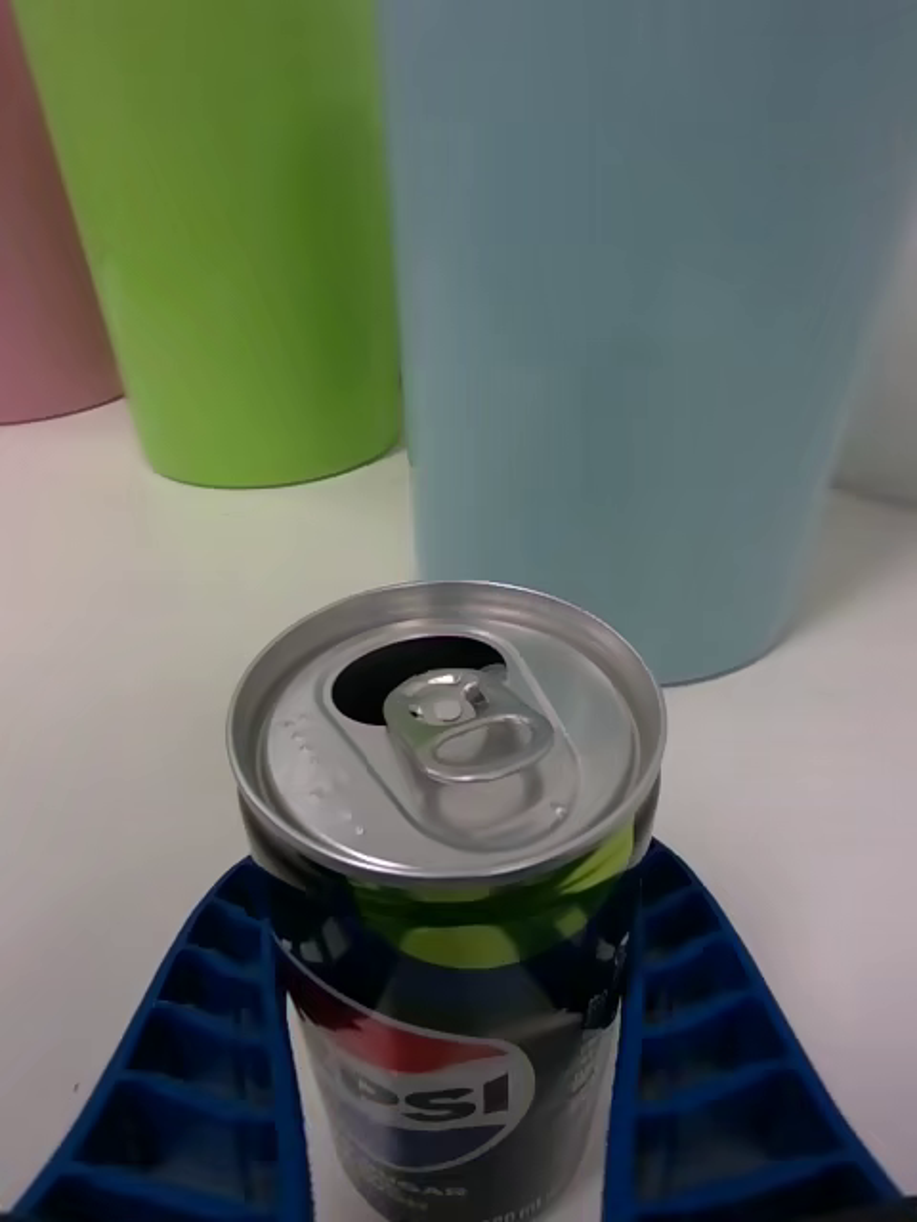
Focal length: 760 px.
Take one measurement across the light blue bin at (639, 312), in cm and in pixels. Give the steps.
True span ≈ 12.9 cm
Edges: (404, 340), (864, 340)
Span in pixels = 864 - 404 = 460 px
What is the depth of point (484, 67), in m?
0.163
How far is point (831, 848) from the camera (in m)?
0.195
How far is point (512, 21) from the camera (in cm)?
15.5
